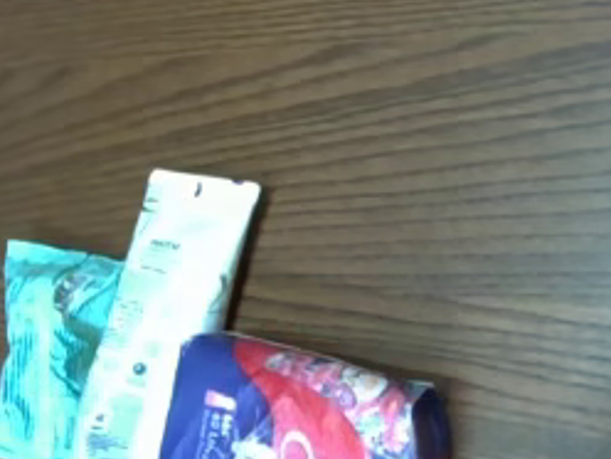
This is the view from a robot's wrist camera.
estimated 3D distance, the point at (x=417, y=457) to the point at (x=210, y=371)	0.100 m
the point at (x=62, y=87) compared to the point at (x=417, y=457), nearer	The point at (x=417, y=457)
the point at (x=80, y=289) z-depth	0.436 m
lens-to-point at (x=282, y=349) distance	0.351 m
straight-line distance the point at (x=112, y=57) to the point at (x=62, y=87)	0.039 m
